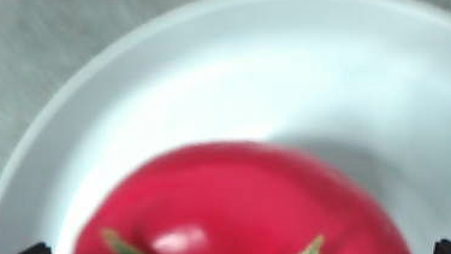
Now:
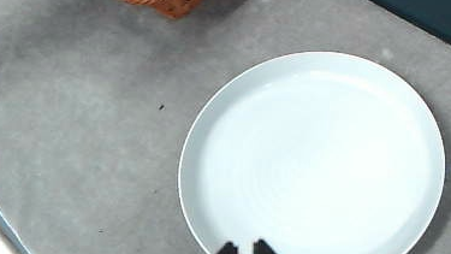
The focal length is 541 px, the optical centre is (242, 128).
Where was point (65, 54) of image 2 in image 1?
out of view
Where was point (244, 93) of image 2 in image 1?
[164, 64]
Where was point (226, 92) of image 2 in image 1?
[117, 59]
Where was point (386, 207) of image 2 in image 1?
out of view
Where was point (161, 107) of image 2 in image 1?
out of view
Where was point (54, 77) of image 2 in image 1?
out of view
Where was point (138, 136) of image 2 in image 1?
out of view
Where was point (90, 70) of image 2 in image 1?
out of view
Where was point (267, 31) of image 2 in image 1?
out of view
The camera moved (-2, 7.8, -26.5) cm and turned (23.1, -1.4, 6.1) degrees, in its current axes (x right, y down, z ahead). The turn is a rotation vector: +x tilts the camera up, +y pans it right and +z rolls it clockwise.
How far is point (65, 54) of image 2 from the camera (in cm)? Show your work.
Same point in image 1: out of view, so can't triangulate
Depth by eye ≈ 51.4 cm
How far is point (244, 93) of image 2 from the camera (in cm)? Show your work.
Same point in image 1: (164, 64)
Lens distortion: small
Without the rotation = (164, 64) rotated by (-23.1, 1.4, -6.1) degrees = (180, 295)
Disparity in y = 295 - 93 = 202 px
Pixels from centre = 295 - 128 = 167 px
Depth = (focal length · move down - pixels from centre · move ahead) / disparity = (541 · 7.8 - 167 · (-26.5)) / 202 = (4219.8 - (-4425.5)) / 202 = 8645.3 / 202 = 42.8 cm
